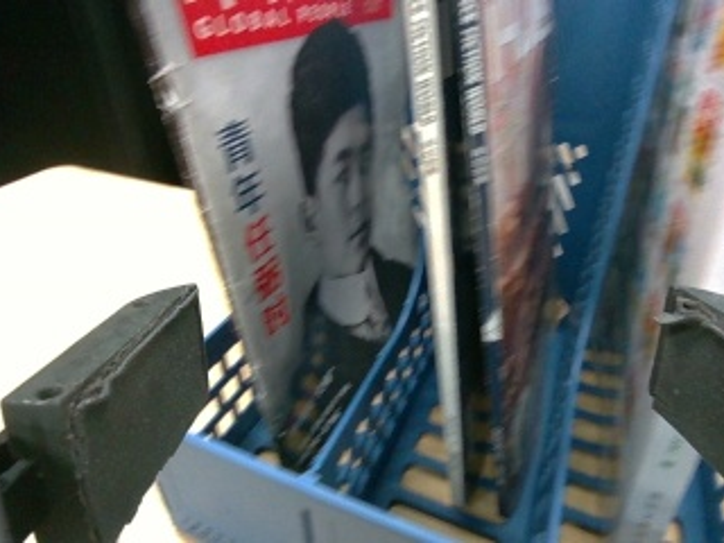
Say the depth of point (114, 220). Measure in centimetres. It's roughly 53 centimetres from the lens.
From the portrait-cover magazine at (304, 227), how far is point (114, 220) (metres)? Looks like 0.37 metres.
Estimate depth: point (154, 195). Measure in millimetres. About 581 millimetres.
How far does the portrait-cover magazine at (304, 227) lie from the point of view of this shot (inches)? 10 inches from the camera.
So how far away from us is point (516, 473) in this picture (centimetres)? Maybe 24 centimetres.
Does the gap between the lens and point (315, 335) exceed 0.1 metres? yes
